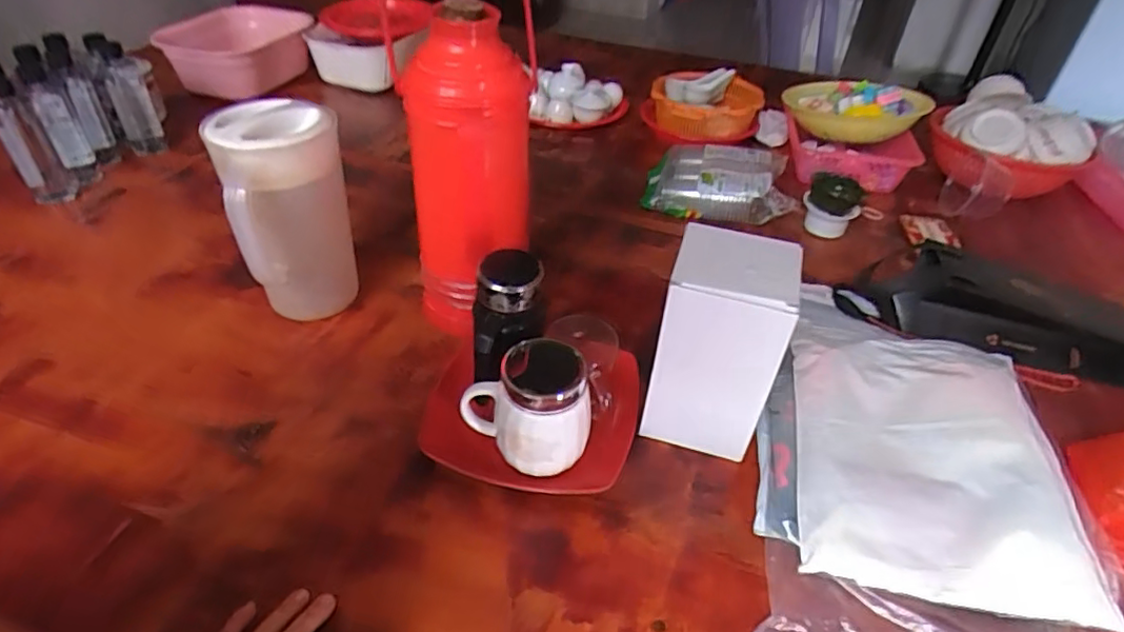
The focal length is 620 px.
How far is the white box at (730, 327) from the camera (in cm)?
60.0
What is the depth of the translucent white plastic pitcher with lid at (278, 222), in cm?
69.1
